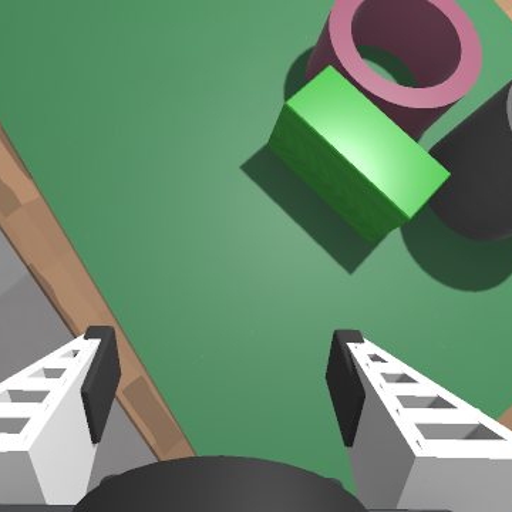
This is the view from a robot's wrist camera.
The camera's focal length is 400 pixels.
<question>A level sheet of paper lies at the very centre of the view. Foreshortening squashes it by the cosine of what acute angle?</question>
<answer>About 19 deg</answer>
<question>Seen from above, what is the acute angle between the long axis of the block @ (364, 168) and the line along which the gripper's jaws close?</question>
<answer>About 44 deg</answer>
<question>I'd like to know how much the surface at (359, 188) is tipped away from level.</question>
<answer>About 90 deg</answer>
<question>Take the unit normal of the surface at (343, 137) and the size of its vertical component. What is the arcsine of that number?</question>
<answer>About 90 deg</answer>
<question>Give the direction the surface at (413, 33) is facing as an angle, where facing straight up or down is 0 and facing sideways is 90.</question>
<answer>About 90 deg</answer>
